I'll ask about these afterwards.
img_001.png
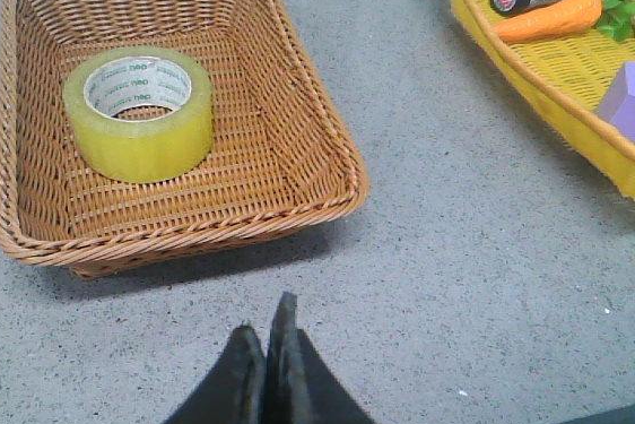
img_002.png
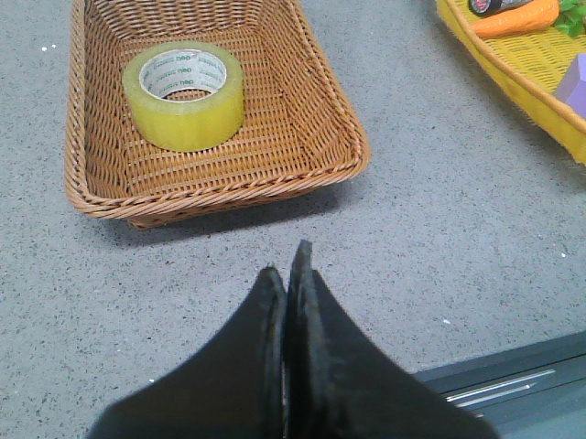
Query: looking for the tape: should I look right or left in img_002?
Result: left
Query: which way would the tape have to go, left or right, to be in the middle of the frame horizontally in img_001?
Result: right
